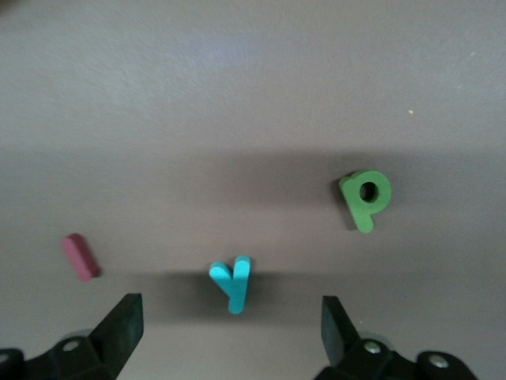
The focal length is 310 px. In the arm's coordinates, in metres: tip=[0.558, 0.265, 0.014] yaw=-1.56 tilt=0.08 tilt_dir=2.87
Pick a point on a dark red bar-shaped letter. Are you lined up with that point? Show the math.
Dark red bar-shaped letter: pixel (81, 256)
Going straight down, the gripper lands at: (236, 289)
Error right in the picture: about -0.090 m
Error up in the picture: about 0.020 m
Picture right, in the arm's axes = (cos(yaw), sin(yaw)) = (cos(-1.56), sin(-1.56)) = (0.011, -1.000)
Picture up, in the arm's axes = (-sin(yaw), cos(yaw)) = (1.000, 0.011)
Move = error right * picture right + error up * picture up = -0.090 * (0.011, -1.000) + 0.020 * (1.000, 0.011) = (0.019, 0.090) m
Goal = tip + move = (0.558, 0.265) + (0.019, 0.090) = (0.577, 0.355) m
Length of the move = sqrt(0.019^2 + 0.090^2) = 0.092 m
Lined up (within 0.02 m)? 0.092 >= 0.02, so no
